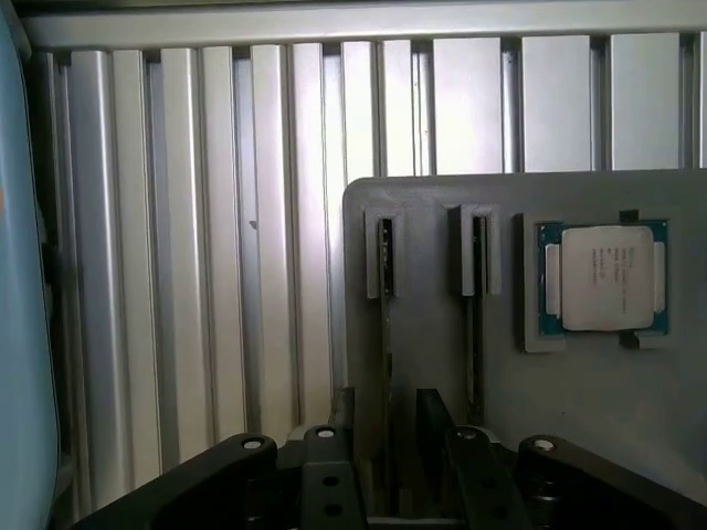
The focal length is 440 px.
the processor at (602, 276)_width: 5.1 cm.
camera depth of the ram at (386, 265): 17.0 cm.
